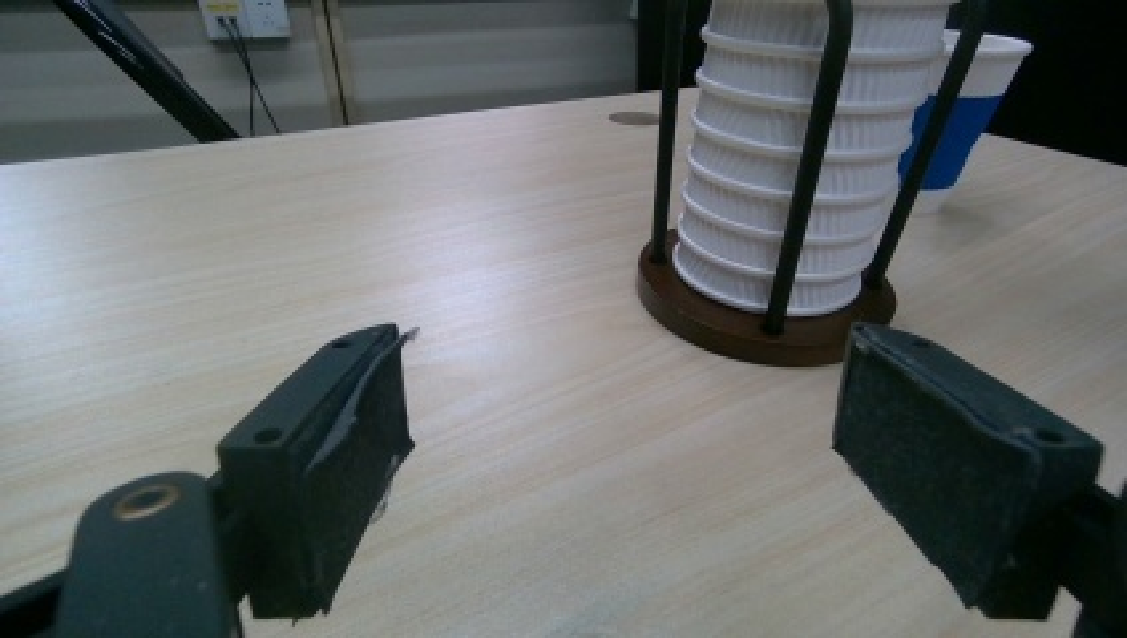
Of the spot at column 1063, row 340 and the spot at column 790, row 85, the spot at column 1063, row 340 is lower.
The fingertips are 6 cm off the work surface.
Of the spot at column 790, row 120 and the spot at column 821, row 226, the spot at column 790, row 120 is higher.
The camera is 13 cm above the work surface.
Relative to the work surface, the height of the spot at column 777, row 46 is 11 cm.
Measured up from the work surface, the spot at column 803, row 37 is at 11 cm.
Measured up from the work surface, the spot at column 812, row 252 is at 4 cm.
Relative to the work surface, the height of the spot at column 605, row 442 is 0 cm.
